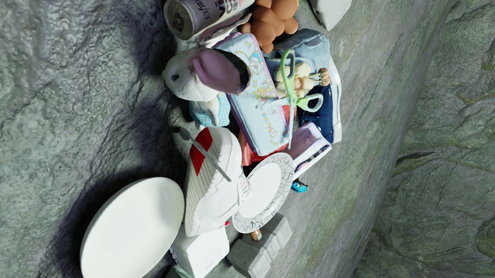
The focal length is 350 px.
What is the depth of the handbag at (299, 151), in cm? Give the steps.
Edges: (270, 158), (311, 122)
Actual span parallel to the image plane: about 12.9 cm
Apparent span = sqrt((311 - 270)^2 + (158 - 122)^2) = 55 px
Depth = focal length * actual span / apparent span = 350 * 12.9 / 55 = 82.1 cm
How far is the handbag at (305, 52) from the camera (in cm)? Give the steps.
Edges: (263, 57), (330, 46)
Actual span parallel to the image plane: about 13.0 cm
Apparent span = sqrt((330 - 263)^2 + (57 - 46)^2) = 68 px
Depth = focal length * actual span / apparent span = 350 * 13.0 / 68 = 66.9 cm
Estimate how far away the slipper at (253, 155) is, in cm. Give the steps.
Edges: (240, 145), (296, 112)
Actual span parallel to the image plane: about 13.6 cm
Apparent span = sqrt((296 - 240)^2 + (145 - 112)^2) = 65 px
Depth = focal length * actual span / apparent span = 350 * 13.6 / 65 = 73.2 cm
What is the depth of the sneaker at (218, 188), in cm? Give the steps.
Edges: (213, 126), (211, 231)
Actual span parallel to the image plane: about 16.8 cm
Apparent span = sqrt((213 - 211)^2 + (231 - 126)^2) = 105 px
Depth = focal length * actual span / apparent span = 350 * 16.8 / 105 = 56.0 cm
